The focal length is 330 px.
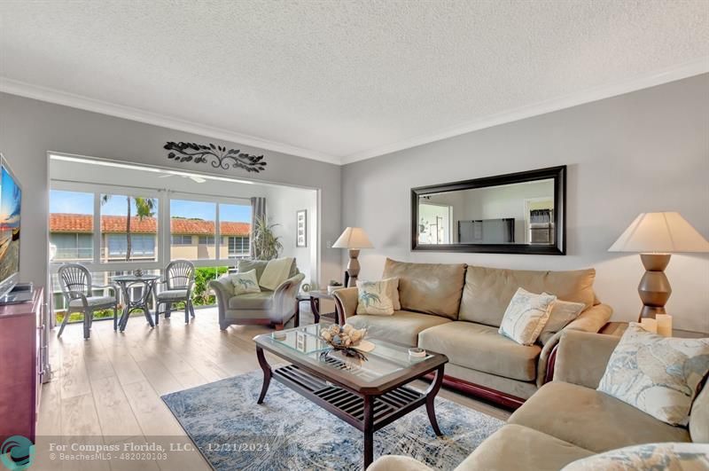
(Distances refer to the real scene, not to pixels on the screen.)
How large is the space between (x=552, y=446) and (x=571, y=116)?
2963mm

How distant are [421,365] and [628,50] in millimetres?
2623

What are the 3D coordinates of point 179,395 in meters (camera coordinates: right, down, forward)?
(-1.37, 1.25, 2.62)

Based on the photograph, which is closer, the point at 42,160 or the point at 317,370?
the point at 317,370

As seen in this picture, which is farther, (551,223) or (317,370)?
(551,223)

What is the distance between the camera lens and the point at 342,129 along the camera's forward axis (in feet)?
13.5

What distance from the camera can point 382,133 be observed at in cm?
423

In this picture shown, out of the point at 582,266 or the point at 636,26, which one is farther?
the point at 582,266

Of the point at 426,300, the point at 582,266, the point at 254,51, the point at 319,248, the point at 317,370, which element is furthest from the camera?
the point at 319,248

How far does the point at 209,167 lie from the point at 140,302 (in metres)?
2.26

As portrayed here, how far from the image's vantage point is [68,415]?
7.60ft

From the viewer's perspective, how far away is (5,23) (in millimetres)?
2107

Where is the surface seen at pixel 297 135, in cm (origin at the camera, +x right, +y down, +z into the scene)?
(-74, -129, 433)

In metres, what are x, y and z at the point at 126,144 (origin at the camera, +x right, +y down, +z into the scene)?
(-2.41, -0.96, 3.54)

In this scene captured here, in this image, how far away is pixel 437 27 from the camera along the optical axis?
2150mm

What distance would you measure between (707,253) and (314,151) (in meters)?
4.38

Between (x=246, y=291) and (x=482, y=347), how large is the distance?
3.46 metres

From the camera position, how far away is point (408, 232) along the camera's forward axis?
4512mm

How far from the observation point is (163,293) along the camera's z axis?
199 inches

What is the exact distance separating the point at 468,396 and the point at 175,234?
18.8 ft

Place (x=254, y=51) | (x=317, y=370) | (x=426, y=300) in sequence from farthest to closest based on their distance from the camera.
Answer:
(x=426, y=300), (x=254, y=51), (x=317, y=370)

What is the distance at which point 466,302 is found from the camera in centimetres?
336

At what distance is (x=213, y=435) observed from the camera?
2104mm
